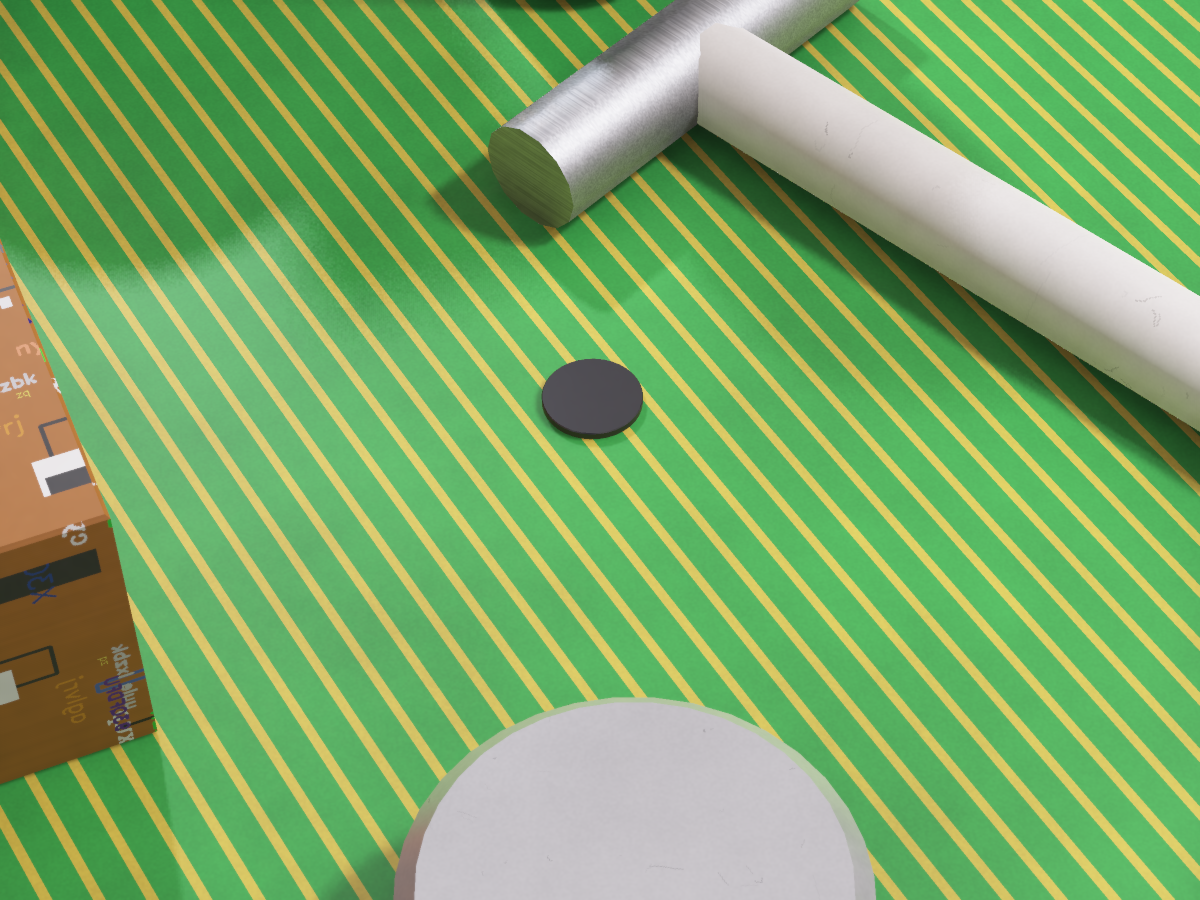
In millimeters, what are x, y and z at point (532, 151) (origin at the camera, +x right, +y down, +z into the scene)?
(-15, -67, 623)

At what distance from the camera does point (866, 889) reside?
1.590ft

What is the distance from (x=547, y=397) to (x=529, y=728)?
115 mm

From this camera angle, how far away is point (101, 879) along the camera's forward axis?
525mm

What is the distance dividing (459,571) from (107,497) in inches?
3.07

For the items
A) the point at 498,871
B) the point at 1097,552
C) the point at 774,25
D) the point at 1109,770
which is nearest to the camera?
the point at 498,871

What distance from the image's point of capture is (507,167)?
63.4 centimetres

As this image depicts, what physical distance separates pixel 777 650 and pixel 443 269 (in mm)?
129

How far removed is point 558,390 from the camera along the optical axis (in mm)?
603

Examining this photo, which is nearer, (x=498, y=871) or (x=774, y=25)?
(x=498, y=871)

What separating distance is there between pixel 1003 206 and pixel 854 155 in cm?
3.7

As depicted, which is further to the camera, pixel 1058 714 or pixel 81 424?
pixel 81 424

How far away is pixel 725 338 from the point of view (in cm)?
61.5

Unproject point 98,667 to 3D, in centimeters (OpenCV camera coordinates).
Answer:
(-9.5, 4.1, 52.4)

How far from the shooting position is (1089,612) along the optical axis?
0.565m

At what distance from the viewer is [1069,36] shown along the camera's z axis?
0.680 metres

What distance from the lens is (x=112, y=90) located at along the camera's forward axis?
66.9 cm
